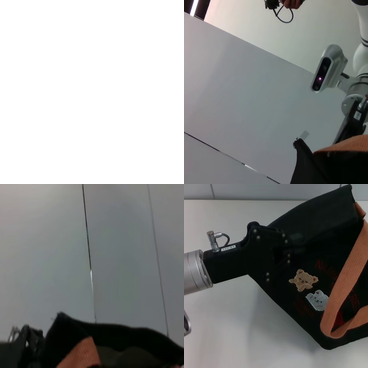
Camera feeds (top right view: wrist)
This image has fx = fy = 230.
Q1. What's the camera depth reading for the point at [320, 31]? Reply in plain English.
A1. The point at [320, 31] sits 167.3 centimetres from the camera.

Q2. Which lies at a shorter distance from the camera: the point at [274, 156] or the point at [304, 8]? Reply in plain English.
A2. Comparing the point at [274, 156] and the point at [304, 8], the smaller distance from the camera belongs to the point at [274, 156].

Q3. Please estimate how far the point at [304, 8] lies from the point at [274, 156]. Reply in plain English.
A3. A straight line from the point at [304, 8] to the point at [274, 156] would be 122.9 centimetres long.

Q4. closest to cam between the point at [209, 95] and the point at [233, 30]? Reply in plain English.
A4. In this photo, of the point at [209, 95] and the point at [233, 30], the one closer to the camera is the point at [209, 95].

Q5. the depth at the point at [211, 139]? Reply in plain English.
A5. The point at [211, 139] is at a depth of 84.3 centimetres.

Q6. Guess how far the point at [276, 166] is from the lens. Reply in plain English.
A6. The point at [276, 166] lies at roughly 80.8 centimetres from the camera.

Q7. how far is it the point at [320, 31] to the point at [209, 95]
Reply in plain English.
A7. The estimated distance from the point at [209, 95] to the point at [320, 31] is 109.4 centimetres.

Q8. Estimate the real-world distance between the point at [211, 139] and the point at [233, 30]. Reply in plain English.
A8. The distance separating the point at [211, 139] and the point at [233, 30] is roughly 116.6 centimetres.

